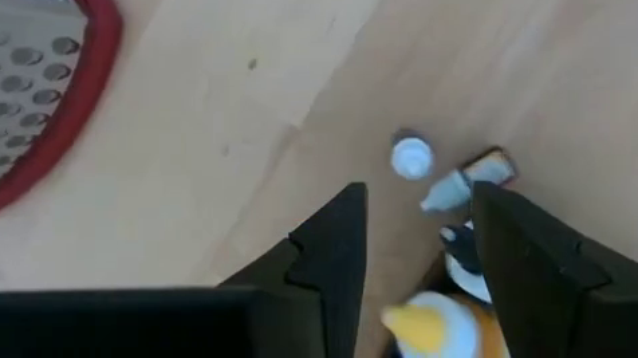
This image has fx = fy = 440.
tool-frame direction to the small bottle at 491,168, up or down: down
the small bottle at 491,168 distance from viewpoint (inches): 8.2
